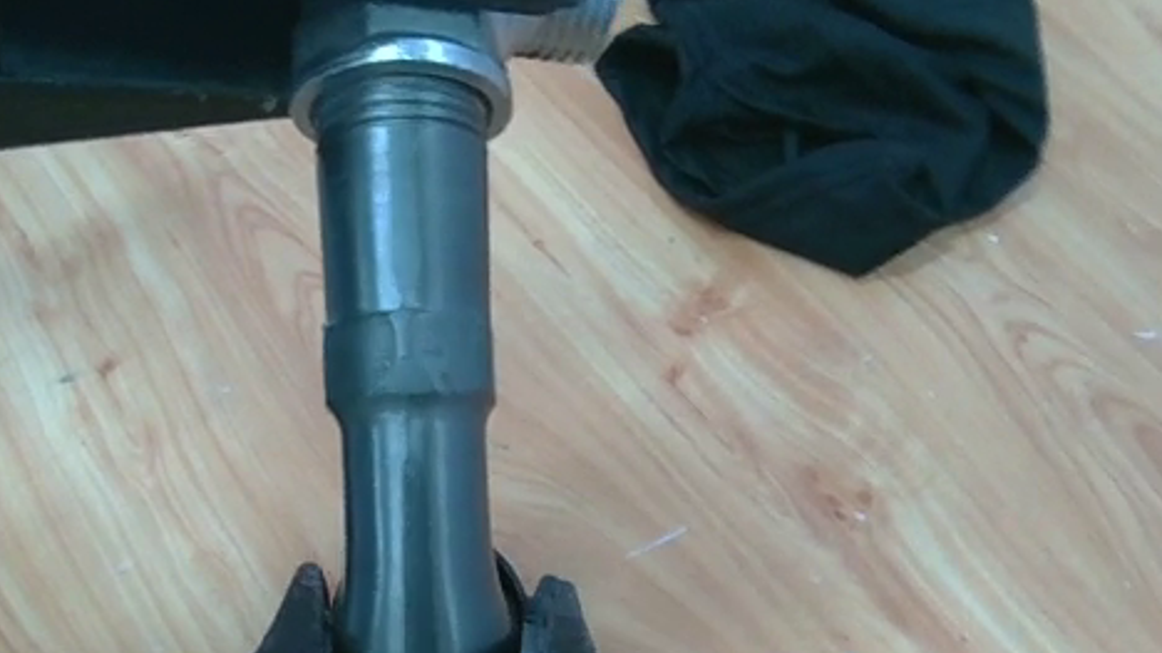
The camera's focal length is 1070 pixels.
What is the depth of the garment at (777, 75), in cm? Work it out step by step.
Physical size ~ 17.1 cm
Edges: (599, 75), (1044, 75)
Size in the image = 1044 - 599 = 445 px
Depth = focal length * physical size / size in the image = 1070 * 17.1 / 445 = 41.1 cm
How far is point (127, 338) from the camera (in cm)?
40.0
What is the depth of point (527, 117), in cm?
44.2
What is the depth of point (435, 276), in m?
0.115
